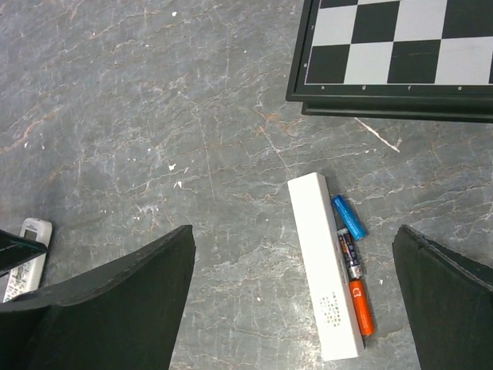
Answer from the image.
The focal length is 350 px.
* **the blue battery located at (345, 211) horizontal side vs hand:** right
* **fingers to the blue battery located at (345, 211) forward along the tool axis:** 9.3 centimetres
